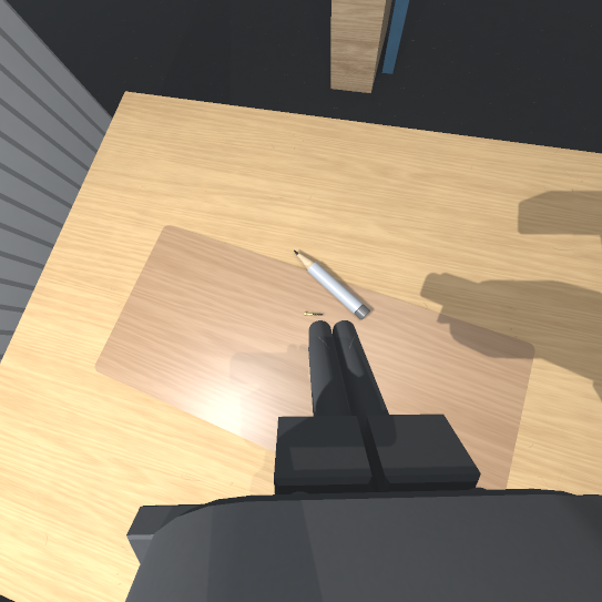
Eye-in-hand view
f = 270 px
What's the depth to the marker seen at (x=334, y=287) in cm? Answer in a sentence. It's roughly 32.1 centimetres from the lens.
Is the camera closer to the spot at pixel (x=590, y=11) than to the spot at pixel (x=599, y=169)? No.
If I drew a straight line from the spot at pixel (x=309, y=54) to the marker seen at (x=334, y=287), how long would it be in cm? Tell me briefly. Close to 161.2 centimetres.
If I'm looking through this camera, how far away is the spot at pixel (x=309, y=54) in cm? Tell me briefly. Close to 134.9 centimetres.
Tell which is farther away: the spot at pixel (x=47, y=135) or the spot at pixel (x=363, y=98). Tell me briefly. The spot at pixel (x=363, y=98), I'd say.
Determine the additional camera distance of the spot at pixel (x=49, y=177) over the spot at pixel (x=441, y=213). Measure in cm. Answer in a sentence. The gap is 11.2 centimetres.
